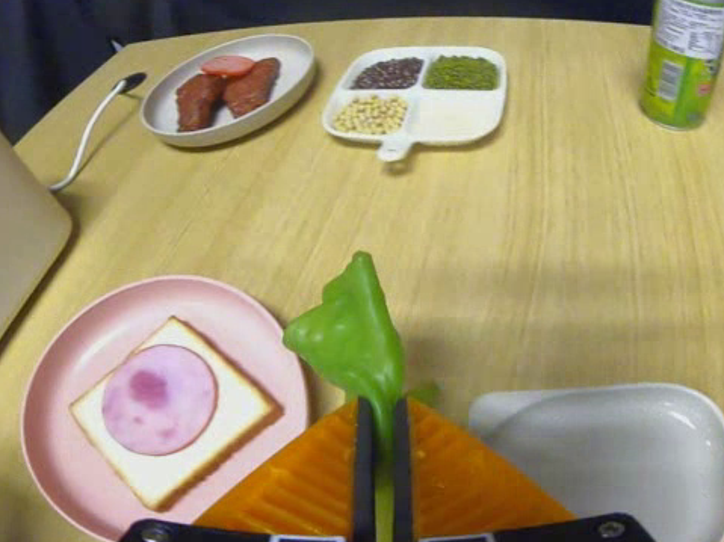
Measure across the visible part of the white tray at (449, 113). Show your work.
Actual size ≈ 16.1 cm
Opposite edges: (325, 107), (504, 100)
Apparent size = √((504 − 325)² + (107 − 100)²) = 179 px
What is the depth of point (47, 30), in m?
0.881
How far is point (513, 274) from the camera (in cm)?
29.3
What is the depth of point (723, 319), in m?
0.235
